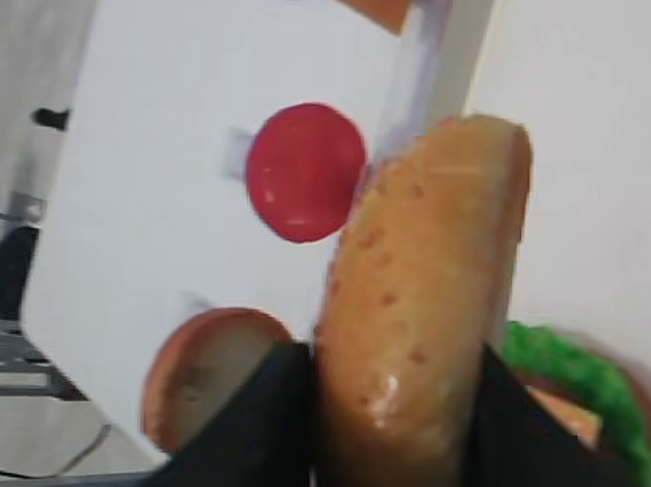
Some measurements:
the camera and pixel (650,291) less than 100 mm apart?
no
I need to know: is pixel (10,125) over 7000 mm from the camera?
no
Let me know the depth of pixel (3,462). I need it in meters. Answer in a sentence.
In camera coordinates, pixel (3,462) has a depth of 2.637 m.
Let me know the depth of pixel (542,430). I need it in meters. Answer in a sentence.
In this image, the depth of pixel (542,430) is roughly 0.088 m.
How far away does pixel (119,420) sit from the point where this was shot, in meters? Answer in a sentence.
Pixel (119,420) has a depth from the camera of 0.619 m.
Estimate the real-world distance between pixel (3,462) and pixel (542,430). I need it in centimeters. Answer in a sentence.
Between pixel (3,462) and pixel (542,430), the distance is 285.7 cm.
